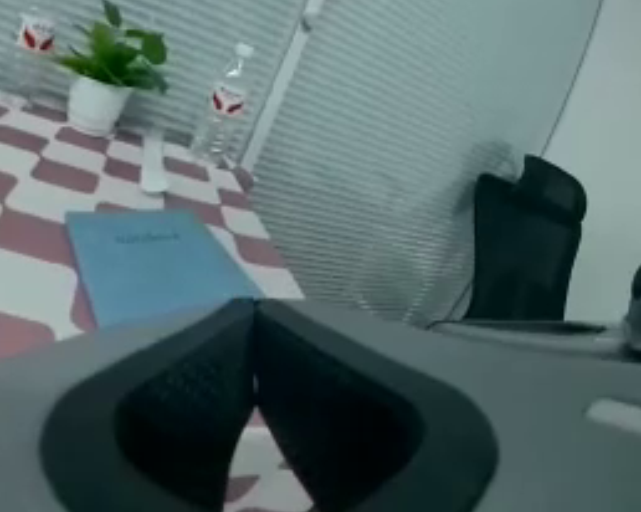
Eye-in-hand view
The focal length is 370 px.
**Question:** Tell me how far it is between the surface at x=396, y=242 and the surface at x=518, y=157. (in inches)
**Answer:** Around 22.1 in

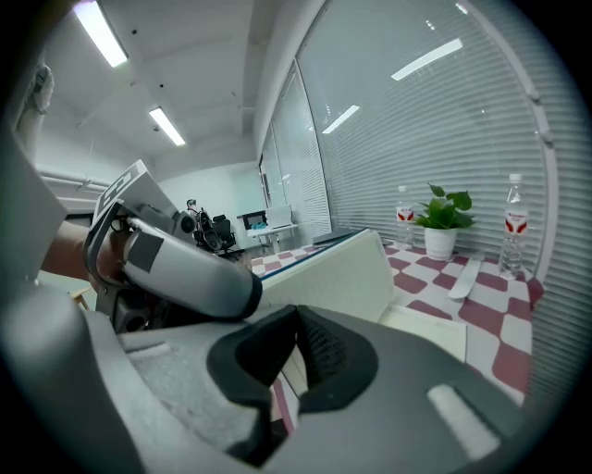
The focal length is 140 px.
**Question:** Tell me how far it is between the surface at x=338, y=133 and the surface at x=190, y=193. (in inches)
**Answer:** Around 154.1 in

